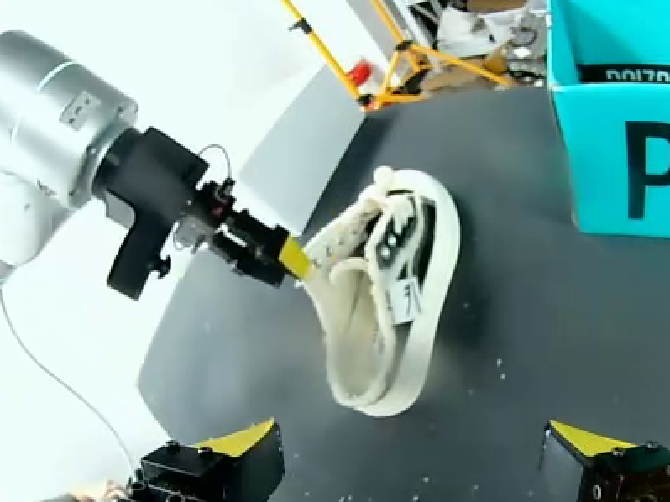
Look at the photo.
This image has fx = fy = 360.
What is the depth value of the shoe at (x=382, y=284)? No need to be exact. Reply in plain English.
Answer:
28 cm or so.
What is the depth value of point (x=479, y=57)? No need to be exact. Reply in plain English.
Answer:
202 cm or so.
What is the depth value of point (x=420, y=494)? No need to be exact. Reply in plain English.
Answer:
23 cm or so.
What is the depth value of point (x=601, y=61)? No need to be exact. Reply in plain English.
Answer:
32 cm or so.
